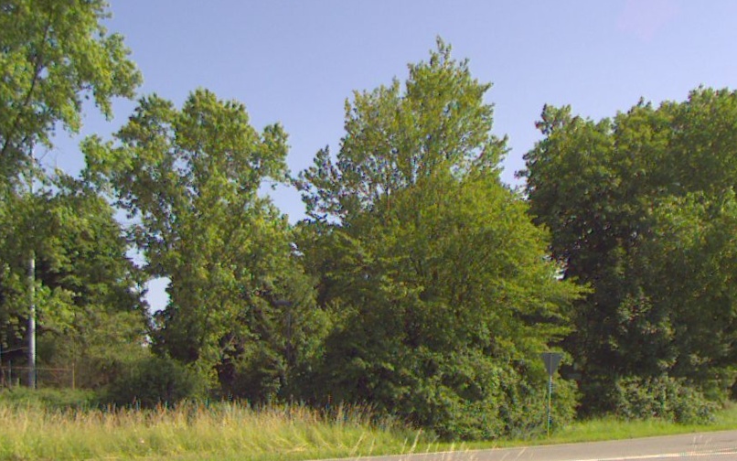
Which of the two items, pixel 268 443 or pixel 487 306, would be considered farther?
pixel 487 306

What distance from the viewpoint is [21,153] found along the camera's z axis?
100.0 ft

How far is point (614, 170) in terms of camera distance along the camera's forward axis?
1860 inches

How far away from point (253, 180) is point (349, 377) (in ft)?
48.4

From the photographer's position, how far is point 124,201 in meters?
43.7

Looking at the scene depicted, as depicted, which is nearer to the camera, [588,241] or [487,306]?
[487,306]

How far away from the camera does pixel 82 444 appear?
62.4ft

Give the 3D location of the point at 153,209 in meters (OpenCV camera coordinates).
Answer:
(-10.18, -0.99, 42.24)

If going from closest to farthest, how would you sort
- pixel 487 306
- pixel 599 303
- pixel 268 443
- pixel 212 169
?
pixel 268 443
pixel 487 306
pixel 212 169
pixel 599 303

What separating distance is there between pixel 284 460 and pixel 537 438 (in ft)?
35.0

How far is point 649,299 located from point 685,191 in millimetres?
5005

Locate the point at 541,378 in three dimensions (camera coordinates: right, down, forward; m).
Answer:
(5.91, 4.92, 31.27)

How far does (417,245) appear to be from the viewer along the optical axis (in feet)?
91.1

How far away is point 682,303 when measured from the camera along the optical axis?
41.4 meters

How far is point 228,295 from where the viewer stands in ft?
129

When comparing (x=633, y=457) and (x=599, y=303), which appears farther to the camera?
(x=599, y=303)

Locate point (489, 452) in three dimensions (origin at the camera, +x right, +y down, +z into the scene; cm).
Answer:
(276, 488, 2050)

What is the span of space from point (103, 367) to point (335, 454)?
1639 centimetres

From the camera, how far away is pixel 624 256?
46326 mm

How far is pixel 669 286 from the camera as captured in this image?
138 feet

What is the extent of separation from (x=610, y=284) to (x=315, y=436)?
22.5 meters

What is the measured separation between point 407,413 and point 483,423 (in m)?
2.49

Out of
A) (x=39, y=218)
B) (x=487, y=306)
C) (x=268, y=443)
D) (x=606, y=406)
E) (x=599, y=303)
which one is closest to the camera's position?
(x=268, y=443)
